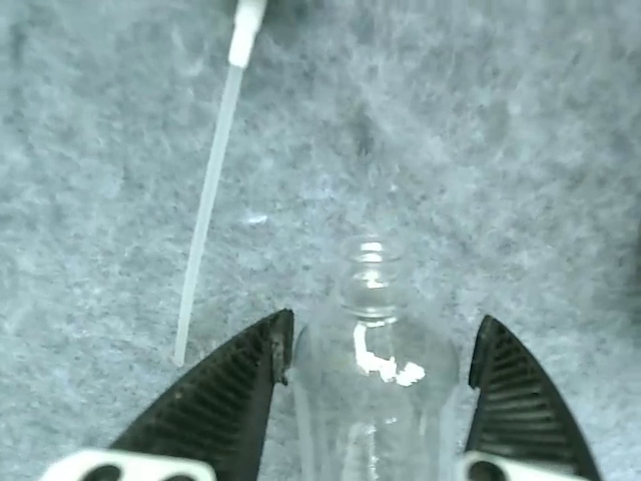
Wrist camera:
Prompt: How far apart are the surface at [375, 353] and the surface at [183, 300] in real space, point to point (cm)? Leave out the unit.
Response: 5.7

Prompt: What depth does the camera see the surface at [126, 33] at (cm)? Leave out the unit.
Response: 10.4

Prompt: In the actual world, the surface at [126, 33] is how far from the surface at [487, 218] (cm)? Leave out the unit.
Response: 9.9

